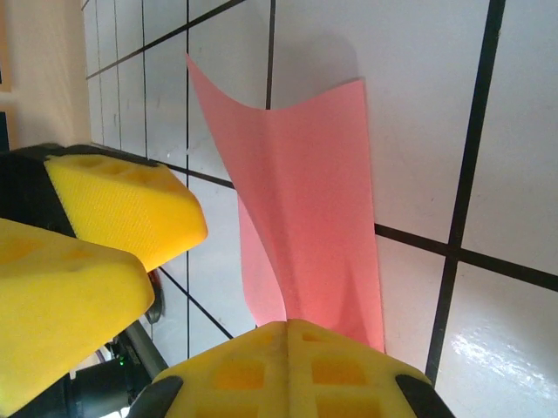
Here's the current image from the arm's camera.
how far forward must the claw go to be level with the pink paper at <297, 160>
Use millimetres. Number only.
67
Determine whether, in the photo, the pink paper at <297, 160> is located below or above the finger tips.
above
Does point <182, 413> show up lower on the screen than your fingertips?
yes
